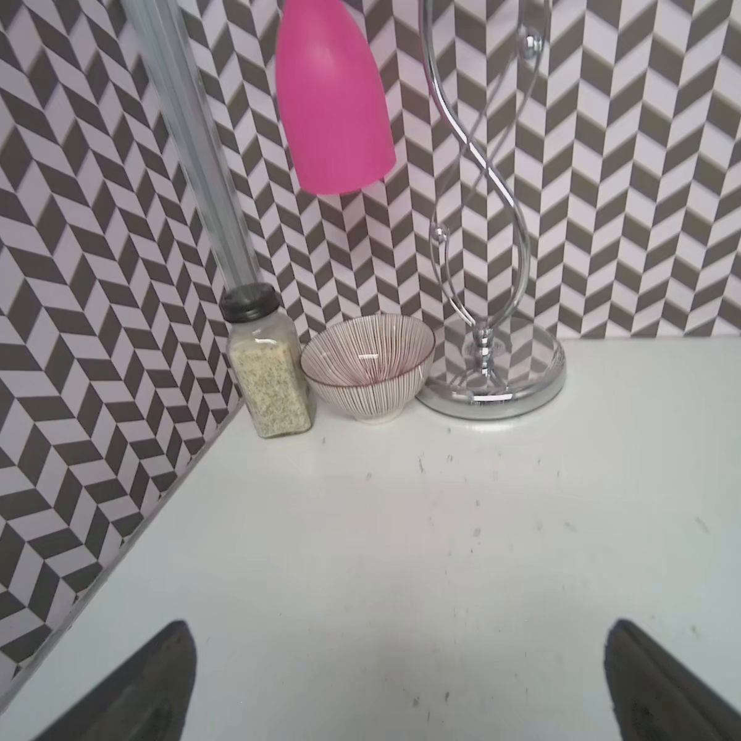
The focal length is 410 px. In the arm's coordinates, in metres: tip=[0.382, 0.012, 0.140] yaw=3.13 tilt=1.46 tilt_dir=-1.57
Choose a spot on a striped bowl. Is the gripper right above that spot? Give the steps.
Striped bowl: at (368, 366)
Going straight down, the gripper lands: below the picture
Offset right in the picture ≈ -0.027 m
Offset up in the picture ≈ 0.302 m
Picture right, in the arm's axes = (cos(yaw), sin(yaw)) = (cos(3.13), sin(3.13)) = (-1.000, 0.012)
Picture up, in the arm's axes = (-sin(yaw), cos(yaw)) = (-0.012, -1.000)
Move = offset right · picture right + offset up · picture up = -0.027 · (-1.000, 0.012) + 0.302 · (-0.012, -1.000) = (0.023, -0.302) m
New position = tip + move = (0.382, 0.012) + (0.023, -0.302) = (0.405, -0.290) m
Distance to move = √(0.023² + (-0.302)²) = 0.303 m
Lined up (within 0.02 m)? 0.303 ≥ 0.02, so no
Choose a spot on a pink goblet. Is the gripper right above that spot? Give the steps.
Pink goblet: at (334, 102)
Going straight down, the gripper lands: below the picture
Offset right in the picture ≈ -0.022 m
Offset up in the picture ≈ 0.320 m
Picture right, in the arm's axes = (cos(yaw), sin(yaw)) = (cos(3.13), sin(3.13)) = (-1.000, 0.012)
Picture up, in the arm's axes = (-sin(yaw), cos(yaw)) = (-0.012, -1.000)
Move = offset right · picture right + offset up · picture up = -0.022 · (-1.000, 0.012) + 0.320 · (-0.012, -1.000) = (0.018, -0.320) m
New position = tip + move = (0.382, 0.012) + (0.018, -0.320) = (0.400, -0.308) m
Distance to move = √(0.018² + (-0.320)²) = 0.321 m
Lined up (within 0.02 m)? 0.321 ≥ 0.02, so no
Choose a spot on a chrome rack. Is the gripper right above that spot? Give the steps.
Chrome rack: at (491, 378)
Going straight down, the gripper lands: below the picture
Offset right in the picture ≈ 0.079 m
Offset up in the picture ≈ 0.255 m
Picture right, in the arm's axes = (cos(yaw), sin(yaw)) = (cos(3.13), sin(3.13)) = (-1.000, 0.012)
Picture up, in the arm's axes = (-sin(yaw), cos(yaw)) = (-0.012, -1.000)
Move = offset right · picture right + offset up · picture up = 0.079 · (-1.000, 0.012) + 0.255 · (-0.012, -1.000) = (-0.082, -0.254) m
New position = tip + move = (0.382, 0.012) + (-0.082, -0.254) = (0.300, -0.242) m
Distance to move = √((-0.082)² + (-0.254)²) = 0.267 m
Lined up (within 0.02 m)? 0.267 ≥ 0.02, so no
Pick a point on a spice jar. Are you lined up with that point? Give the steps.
Spice jar: at (269, 378)
Going straight down, the gripper lands: below the picture
Offset right in the picture ≈ -0.103 m
Offset up in the picture ≈ 0.244 m
Picture right, in the arm's axes = (cos(yaw), sin(yaw)) = (cos(3.13), sin(3.13)) = (-1.000, 0.012)
Picture up, in the arm's axes = (-sin(yaw), cos(yaw)) = (-0.012, -1.000)
Move = offset right · picture right + offset up · picture up = -0.103 · (-1.000, 0.012) + 0.244 · (-0.012, -1.000) = (0.100, -0.245) m
New position = tip + move = (0.382, 0.012) + (0.100, -0.245) = (0.482, -0.233) m
Distance to move = √(0.100² + (-0.245)²) = 0.265 m
Lined up (within 0.02 m)? 0.265 ≥ 0.02, so no
